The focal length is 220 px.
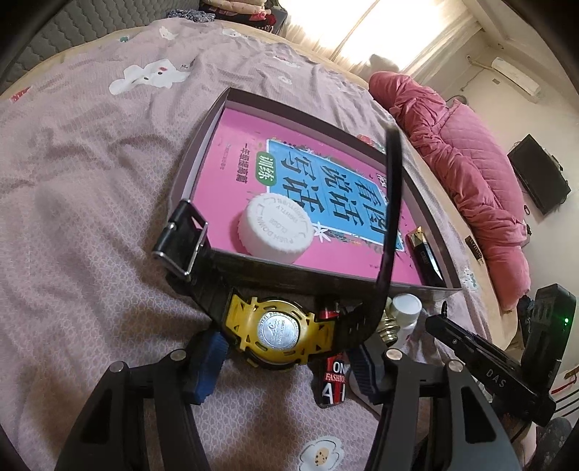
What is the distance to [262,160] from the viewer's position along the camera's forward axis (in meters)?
0.196

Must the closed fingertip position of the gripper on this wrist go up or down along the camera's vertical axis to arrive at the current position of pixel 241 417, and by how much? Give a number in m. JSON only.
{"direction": "down", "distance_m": 0.054}

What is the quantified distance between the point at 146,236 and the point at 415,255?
27.0 centimetres

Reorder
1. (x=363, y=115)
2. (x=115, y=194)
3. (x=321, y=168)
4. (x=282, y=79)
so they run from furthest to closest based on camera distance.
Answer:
(x=363, y=115), (x=282, y=79), (x=321, y=168), (x=115, y=194)

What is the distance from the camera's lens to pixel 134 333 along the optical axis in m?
0.088

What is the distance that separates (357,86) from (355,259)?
0.917 m

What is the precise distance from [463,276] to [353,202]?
0.310 m

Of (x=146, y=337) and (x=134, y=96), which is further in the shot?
(x=134, y=96)

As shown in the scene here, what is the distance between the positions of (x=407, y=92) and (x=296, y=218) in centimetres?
101.0

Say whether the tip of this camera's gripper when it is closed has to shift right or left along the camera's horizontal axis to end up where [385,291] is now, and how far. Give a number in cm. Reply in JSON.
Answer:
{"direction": "right", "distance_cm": 3.0}

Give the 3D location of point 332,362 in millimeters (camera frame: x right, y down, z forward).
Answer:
(30, 72, 132)

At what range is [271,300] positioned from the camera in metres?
0.118

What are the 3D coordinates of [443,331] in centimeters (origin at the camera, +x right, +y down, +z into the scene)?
(14.6, 7.3, 16.1)

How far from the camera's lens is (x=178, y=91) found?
0.200 metres

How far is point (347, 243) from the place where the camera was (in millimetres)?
189

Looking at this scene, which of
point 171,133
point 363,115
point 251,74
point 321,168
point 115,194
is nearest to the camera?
point 115,194

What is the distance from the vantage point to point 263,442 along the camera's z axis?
0.091 m

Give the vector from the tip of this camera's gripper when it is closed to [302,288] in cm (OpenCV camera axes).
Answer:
(1.0, -1.3, 0.6)

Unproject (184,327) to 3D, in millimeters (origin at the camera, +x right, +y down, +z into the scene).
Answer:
(-55, 40, 106)

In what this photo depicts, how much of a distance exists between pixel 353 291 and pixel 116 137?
23.7 centimetres

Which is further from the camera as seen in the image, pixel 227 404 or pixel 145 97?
pixel 145 97

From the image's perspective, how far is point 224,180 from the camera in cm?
16.1

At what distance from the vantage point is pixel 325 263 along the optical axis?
0.543 ft

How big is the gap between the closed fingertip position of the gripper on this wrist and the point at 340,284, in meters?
0.037

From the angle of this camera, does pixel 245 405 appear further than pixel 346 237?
No

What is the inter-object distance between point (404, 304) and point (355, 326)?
0.092 m

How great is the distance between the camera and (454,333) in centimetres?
15.2
